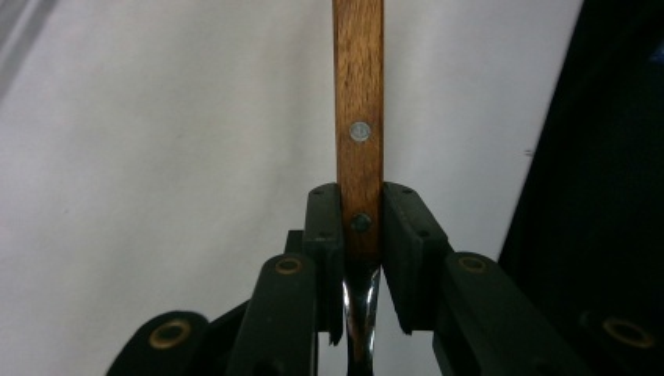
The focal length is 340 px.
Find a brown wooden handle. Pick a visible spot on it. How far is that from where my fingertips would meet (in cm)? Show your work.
Where the fingertips would meet: pixel (362, 207), depth ~ 11.2 cm
Brown wooden handle: pixel (351, 24), depth ~ 8.3 cm
Forward = object depth - fingertip depth = 8.3 - 11.2 = -2.9 cm
Right of the fingertips ~ -0.5 cm
Down from the fingertips ~ -4.7 cm
Distance = sqrt(forward**2 + right**2 + down**2) = sqrt((-2.9)**2 + (-0.5)**2 + (-4.7)**2) = 5.5 cm
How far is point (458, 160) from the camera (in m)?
0.14
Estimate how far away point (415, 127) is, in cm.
14.6
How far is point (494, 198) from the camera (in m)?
0.14
